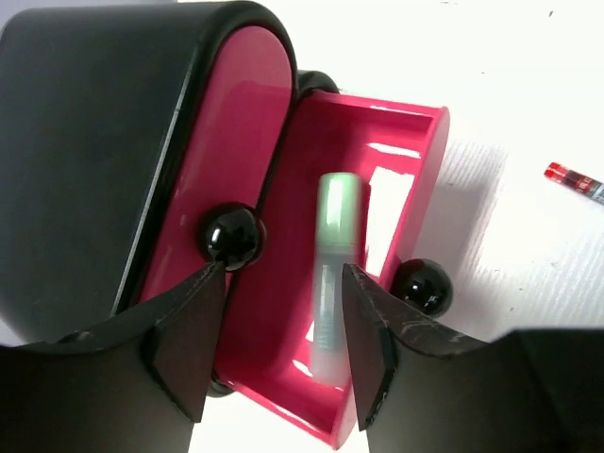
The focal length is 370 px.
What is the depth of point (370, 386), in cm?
8.9
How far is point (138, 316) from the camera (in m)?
0.09
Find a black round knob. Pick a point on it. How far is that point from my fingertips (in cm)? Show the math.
Where the fingertips would meet: at (281, 271), depth ≈ 14.9 cm
Black round knob: at (422, 283), depth ≈ 16.5 cm
Forward = object depth − fingertip depth = 16.5 − 14.9 = 1.6 cm
Right of the fingertips ≈ 6.2 cm
Down from the fingertips ≈ 0.7 cm
Total distance = √(forward² + right² + down²) = √(1.6² + 6.2² + 0.7²) = 6.4 cm
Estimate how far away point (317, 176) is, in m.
0.22
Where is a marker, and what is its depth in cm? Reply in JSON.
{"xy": [583, 184], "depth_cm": 21.6}
